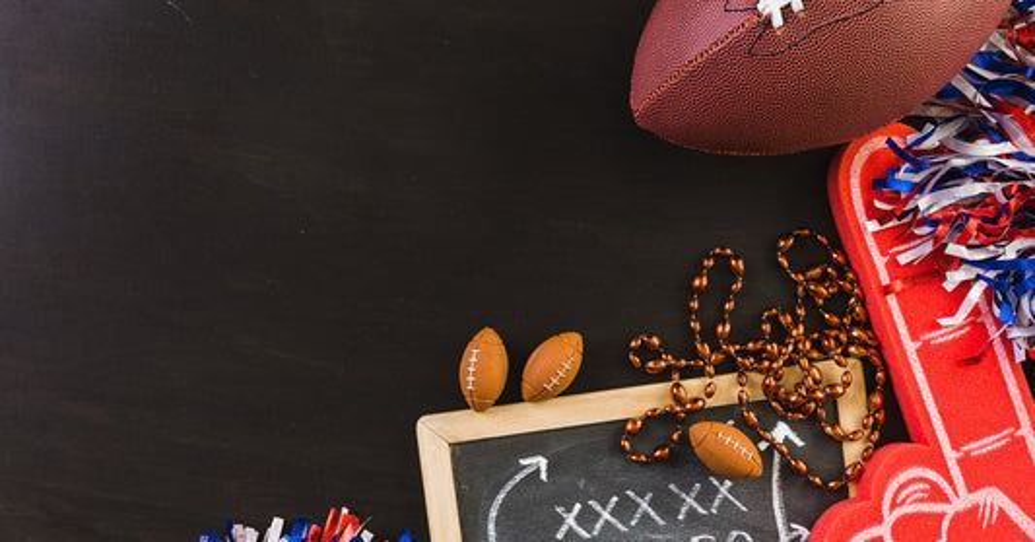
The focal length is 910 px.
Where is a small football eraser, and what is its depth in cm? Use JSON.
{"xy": [484, 370], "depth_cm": 60.7}
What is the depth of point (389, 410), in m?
0.64
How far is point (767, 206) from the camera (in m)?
0.67
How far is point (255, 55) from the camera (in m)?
0.65
